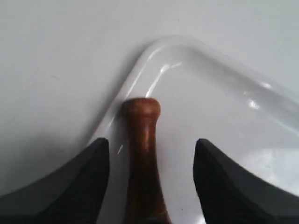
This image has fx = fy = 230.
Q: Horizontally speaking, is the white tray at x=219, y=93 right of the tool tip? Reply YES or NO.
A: YES
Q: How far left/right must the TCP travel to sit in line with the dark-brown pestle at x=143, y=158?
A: 0.5 cm to the left
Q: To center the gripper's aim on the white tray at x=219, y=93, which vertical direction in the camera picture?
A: up
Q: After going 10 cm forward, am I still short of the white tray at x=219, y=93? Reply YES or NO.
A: NO
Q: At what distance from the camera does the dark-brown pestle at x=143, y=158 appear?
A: 12.9 cm
